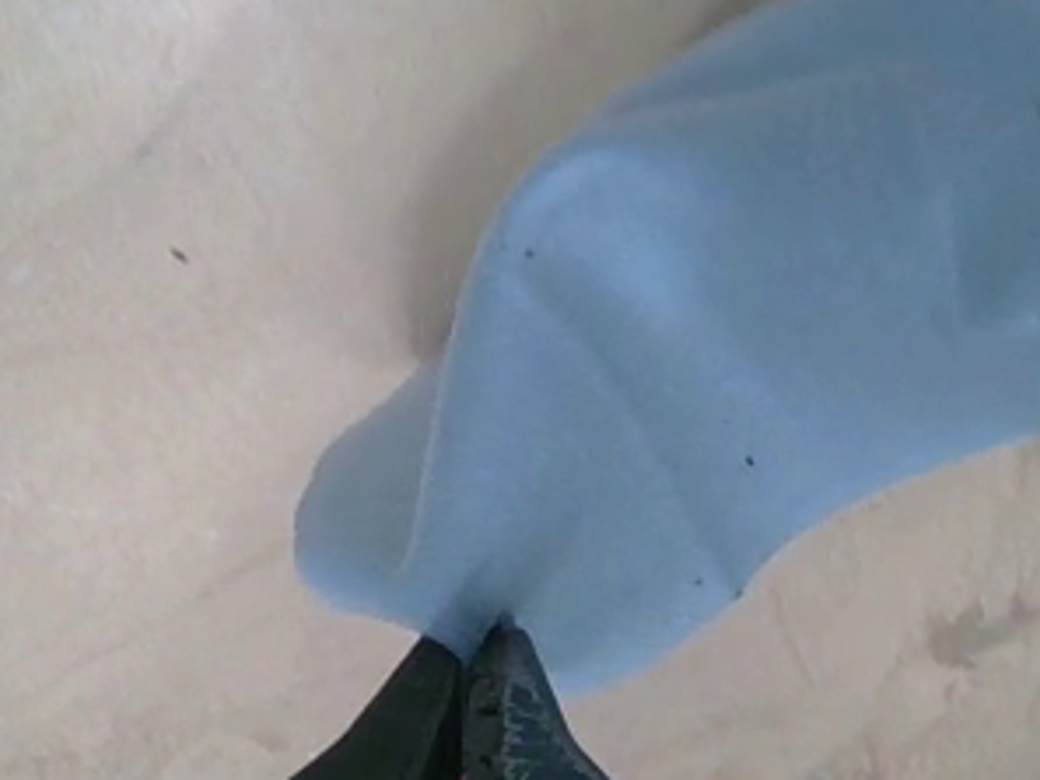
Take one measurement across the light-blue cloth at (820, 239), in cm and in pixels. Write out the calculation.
True span ≈ 5.2 cm
Edge pixels: (726, 28), (923, 469)
Apparent span = √((923 − 726)² + (469 − 28)²) = 483 px
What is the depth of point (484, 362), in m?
0.14
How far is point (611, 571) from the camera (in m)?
0.14
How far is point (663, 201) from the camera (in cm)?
13.6
